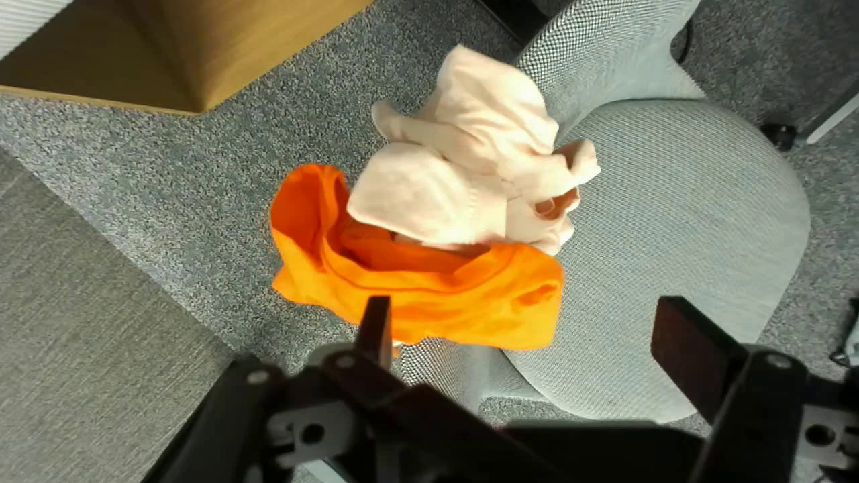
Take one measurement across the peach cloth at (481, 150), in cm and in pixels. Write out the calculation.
Actual span ≈ 10.7 cm
Edge pixels: (442, 247), (515, 68)
Apparent span = √((515 - 442)² + (247 - 68)²) = 193 px
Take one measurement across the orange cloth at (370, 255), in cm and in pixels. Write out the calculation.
Actual span ≈ 18.0 cm
Edge pixels: (271, 218), (555, 324)
Apparent span = √((555 - 271)² + (324 - 218)²) = 303 px
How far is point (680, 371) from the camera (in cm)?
14.3
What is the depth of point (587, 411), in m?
0.70
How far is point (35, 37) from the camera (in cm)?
60.7
